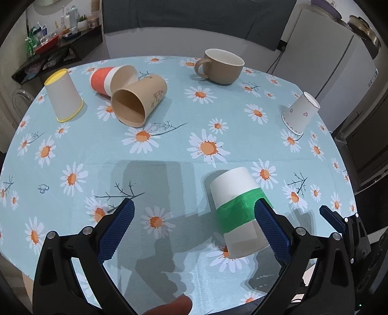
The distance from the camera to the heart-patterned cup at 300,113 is 26.2 centimetres.
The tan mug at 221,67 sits 27.5 centimetres from the camera.
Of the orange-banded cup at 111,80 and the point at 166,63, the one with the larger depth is the point at 166,63.
